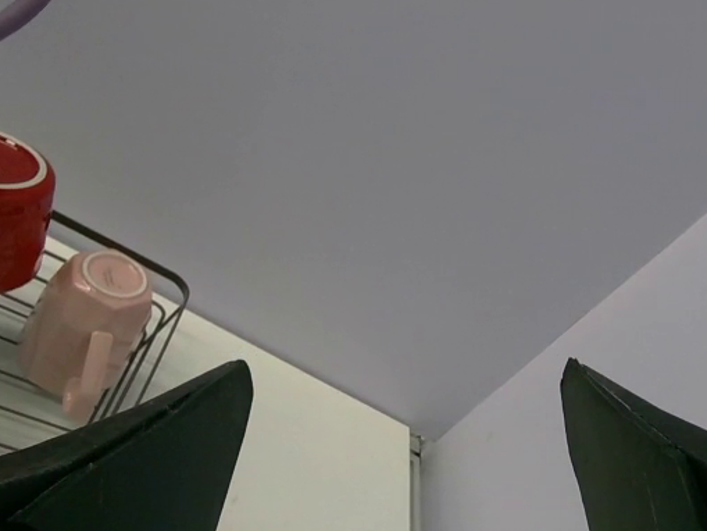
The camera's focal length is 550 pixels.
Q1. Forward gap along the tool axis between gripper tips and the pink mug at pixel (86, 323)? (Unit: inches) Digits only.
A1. 6.9

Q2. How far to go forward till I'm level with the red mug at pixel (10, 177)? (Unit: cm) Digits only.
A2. 20.2

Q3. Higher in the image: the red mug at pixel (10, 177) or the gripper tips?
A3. The red mug at pixel (10, 177)

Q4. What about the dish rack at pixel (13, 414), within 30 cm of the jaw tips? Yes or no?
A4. No

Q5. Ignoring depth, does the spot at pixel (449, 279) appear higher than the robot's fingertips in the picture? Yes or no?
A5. Yes

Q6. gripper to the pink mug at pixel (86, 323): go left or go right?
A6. left

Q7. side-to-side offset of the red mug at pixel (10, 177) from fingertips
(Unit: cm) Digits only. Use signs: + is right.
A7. -26.1

